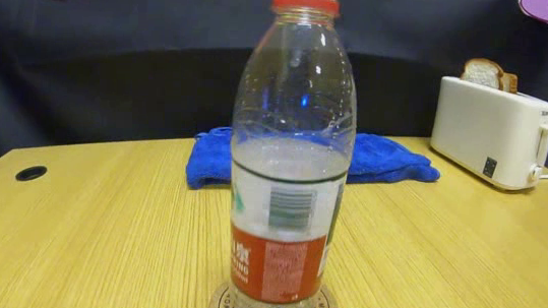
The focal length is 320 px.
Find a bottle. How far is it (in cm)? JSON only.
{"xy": [296, 97], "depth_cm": 12.3}
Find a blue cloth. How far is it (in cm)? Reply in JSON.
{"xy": [386, 163], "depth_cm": 39.6}
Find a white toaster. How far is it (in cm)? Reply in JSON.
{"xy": [494, 125], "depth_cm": 34.9}
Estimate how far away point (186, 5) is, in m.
0.445
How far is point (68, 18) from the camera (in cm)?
43.1
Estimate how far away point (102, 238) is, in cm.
28.7
